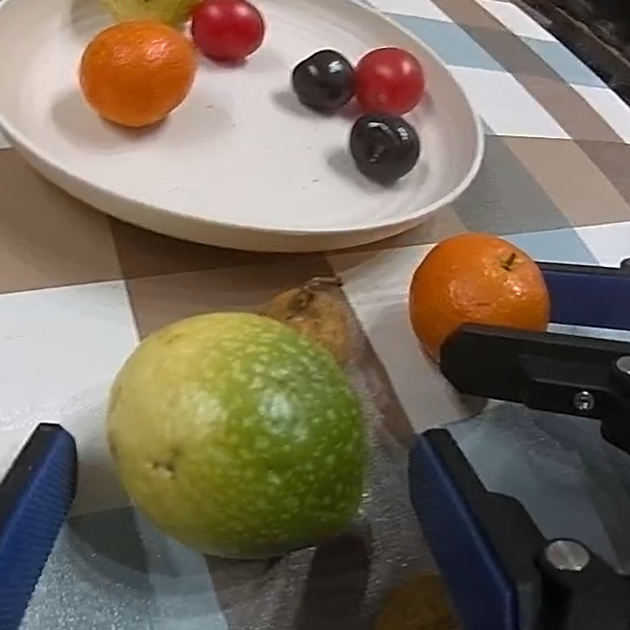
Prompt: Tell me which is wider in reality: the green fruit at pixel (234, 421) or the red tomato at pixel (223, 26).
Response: the green fruit

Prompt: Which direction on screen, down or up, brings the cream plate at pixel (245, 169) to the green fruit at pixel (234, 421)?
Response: down

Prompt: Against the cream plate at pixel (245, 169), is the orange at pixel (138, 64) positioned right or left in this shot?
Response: left

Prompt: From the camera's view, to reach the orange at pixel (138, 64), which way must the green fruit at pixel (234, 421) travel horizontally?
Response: left

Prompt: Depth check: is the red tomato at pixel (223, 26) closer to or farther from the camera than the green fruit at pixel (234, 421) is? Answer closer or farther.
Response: farther

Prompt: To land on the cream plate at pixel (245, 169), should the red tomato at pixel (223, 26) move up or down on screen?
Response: down

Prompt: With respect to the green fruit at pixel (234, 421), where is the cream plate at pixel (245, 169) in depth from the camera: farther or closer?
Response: farther

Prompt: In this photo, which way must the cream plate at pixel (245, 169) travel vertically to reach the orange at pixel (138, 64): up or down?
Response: up

